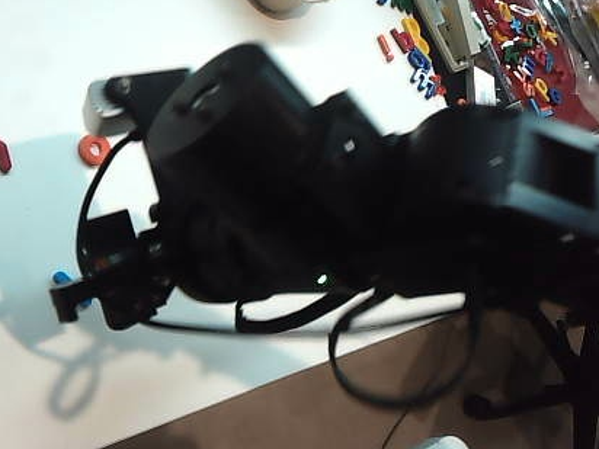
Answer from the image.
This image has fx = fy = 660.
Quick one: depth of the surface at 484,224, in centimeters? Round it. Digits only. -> 22
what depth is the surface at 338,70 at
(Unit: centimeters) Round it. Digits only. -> 70
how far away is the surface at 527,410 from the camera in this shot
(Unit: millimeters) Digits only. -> 1794
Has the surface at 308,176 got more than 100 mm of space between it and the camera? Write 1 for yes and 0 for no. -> 1
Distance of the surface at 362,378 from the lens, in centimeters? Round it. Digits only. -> 156
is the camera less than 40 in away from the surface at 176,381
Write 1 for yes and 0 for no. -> 1
